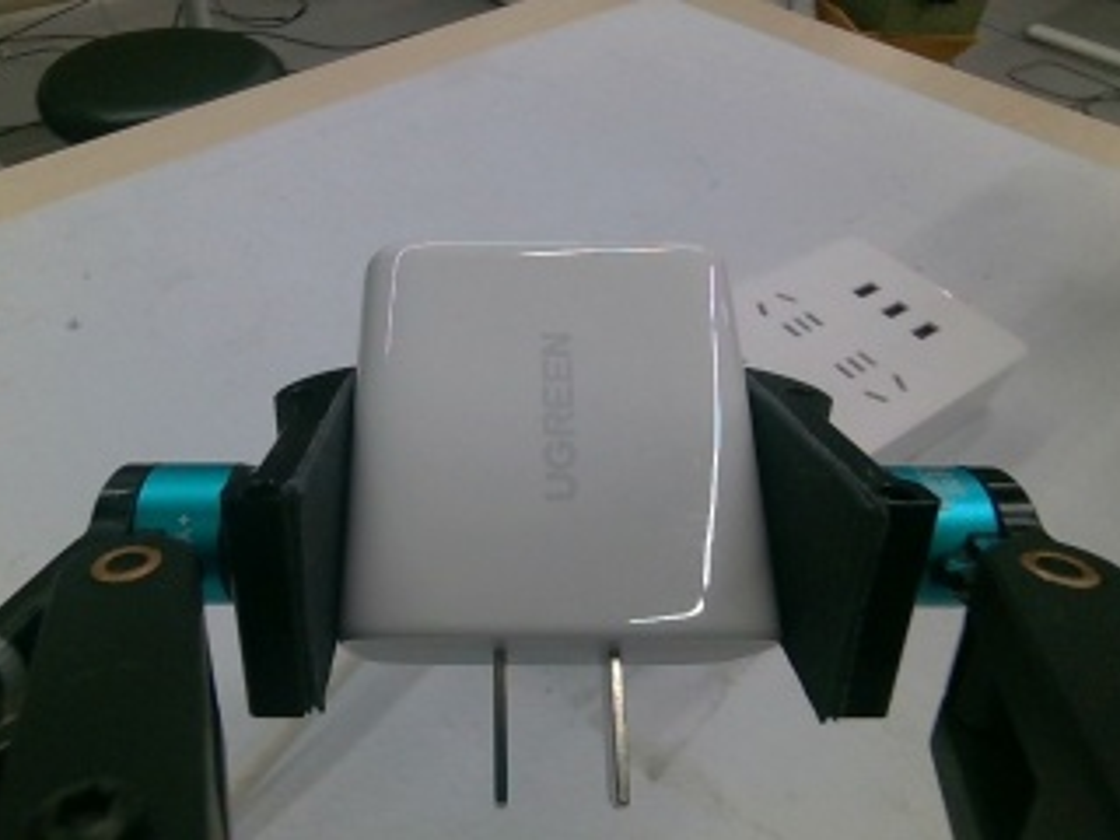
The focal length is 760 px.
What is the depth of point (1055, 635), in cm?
6.1
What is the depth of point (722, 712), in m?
0.22
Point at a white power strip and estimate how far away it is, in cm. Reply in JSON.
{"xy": [855, 327], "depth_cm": 29.1}
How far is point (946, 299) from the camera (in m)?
0.30
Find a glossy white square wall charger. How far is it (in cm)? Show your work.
Location: (554, 544)
Edge pixels: (355, 453), (754, 453)
Size in the image = 754 - 355 = 399 px
Physical size ≈ 5.0 cm
Distance = focal length × physical size / size in the image = 760 × 5.0 / 399 = 9.5 cm
